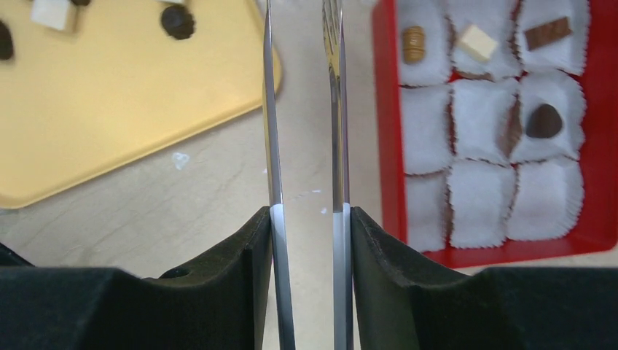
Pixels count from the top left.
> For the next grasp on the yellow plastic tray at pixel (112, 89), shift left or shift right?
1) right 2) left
2
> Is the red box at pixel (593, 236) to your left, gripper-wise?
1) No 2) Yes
1
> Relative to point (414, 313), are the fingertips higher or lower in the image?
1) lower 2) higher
2
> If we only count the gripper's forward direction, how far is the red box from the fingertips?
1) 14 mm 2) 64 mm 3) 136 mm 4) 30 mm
2
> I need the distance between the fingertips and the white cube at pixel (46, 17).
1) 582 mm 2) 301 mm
2
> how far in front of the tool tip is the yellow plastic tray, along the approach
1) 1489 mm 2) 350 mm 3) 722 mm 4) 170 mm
4
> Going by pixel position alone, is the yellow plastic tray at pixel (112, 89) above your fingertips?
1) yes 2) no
1
